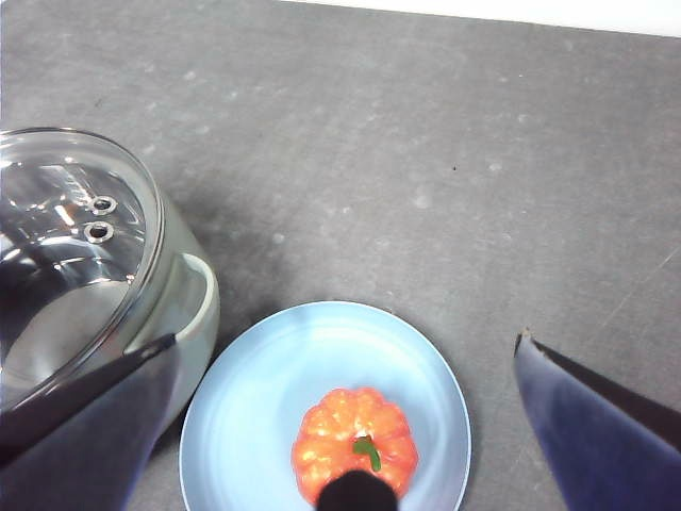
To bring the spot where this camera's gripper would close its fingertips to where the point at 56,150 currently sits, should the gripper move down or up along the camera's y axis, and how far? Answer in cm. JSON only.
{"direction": "up", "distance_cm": 10.4}

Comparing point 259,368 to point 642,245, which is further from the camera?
point 642,245

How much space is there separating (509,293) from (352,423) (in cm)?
18.5

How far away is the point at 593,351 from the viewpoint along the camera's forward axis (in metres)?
0.371

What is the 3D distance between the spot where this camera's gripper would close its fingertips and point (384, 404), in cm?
19.2

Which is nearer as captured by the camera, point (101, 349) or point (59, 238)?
point (101, 349)

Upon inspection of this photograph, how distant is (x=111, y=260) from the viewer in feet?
1.355

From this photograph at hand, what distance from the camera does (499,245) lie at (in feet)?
1.425

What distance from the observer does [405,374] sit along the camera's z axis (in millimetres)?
369

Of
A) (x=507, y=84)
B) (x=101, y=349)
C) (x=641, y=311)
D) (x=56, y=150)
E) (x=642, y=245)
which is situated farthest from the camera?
(x=507, y=84)

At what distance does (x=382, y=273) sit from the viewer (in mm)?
429

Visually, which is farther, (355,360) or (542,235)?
(542,235)

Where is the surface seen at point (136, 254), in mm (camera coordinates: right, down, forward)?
(-177, 1, 402)

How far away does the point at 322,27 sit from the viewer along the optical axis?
2.202ft

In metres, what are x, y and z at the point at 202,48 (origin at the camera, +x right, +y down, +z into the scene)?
(-0.201, -0.283, 0.663)

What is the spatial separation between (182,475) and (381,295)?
202 millimetres

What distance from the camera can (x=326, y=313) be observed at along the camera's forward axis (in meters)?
0.387

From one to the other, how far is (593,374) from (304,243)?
0.364 m

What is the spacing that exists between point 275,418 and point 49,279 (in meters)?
0.230

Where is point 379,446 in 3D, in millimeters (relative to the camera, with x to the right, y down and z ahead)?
(18, 117, 292)

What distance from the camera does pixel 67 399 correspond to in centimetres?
8.9

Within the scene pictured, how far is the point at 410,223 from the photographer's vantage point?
0.459 metres

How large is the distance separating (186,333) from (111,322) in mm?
39

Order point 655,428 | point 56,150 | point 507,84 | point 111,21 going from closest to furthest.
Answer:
1. point 655,428
2. point 56,150
3. point 507,84
4. point 111,21

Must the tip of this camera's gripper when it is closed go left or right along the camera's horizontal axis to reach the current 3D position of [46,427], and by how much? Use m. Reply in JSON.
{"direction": "left", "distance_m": 0.050}

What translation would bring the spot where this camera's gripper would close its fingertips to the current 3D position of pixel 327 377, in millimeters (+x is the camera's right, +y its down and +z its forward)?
(-17, 71, 242)

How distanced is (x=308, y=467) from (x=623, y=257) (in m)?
0.317
